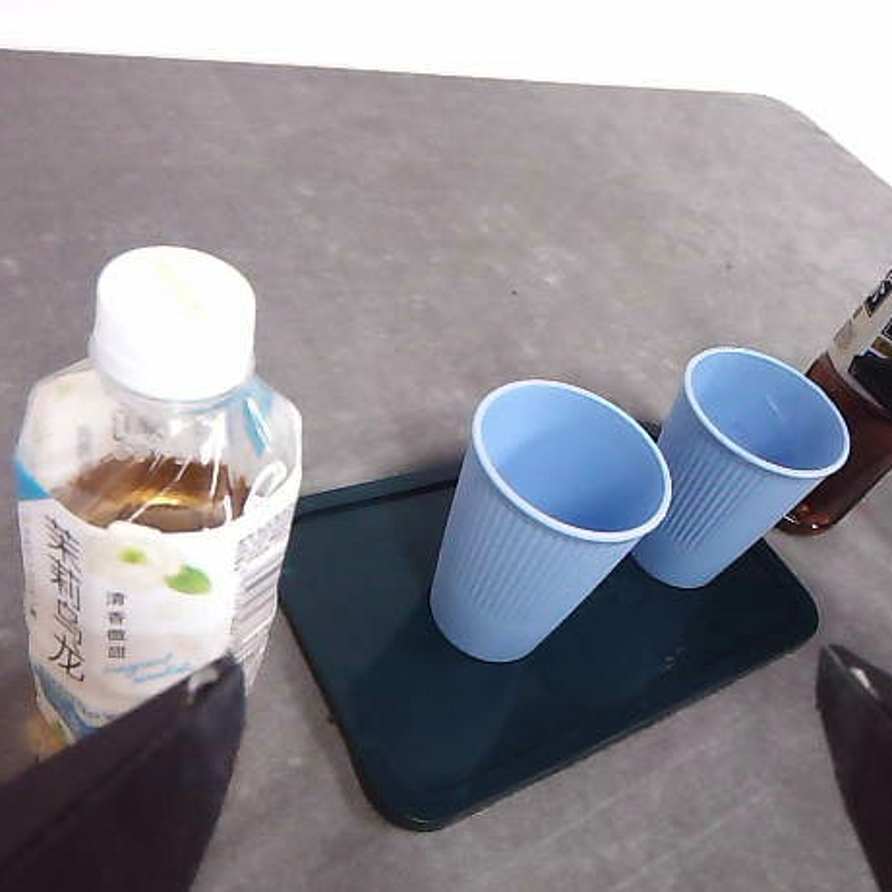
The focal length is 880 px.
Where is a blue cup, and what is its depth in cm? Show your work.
Location: (564, 482)
Edge pixels: (430, 603), (622, 410)
Size in the image = √((622 - 430)² + (603 - 410)²) = 272 px
Physical size ≈ 12.1 cm
Distance = focal length · physical size / size in the image = 880 · 12.1 / 272 = 39.1 cm
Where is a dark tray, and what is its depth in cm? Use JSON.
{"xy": [447, 730], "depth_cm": 36.6}
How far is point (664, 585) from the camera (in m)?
0.46
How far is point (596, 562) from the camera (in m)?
0.33
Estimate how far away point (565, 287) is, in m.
0.64
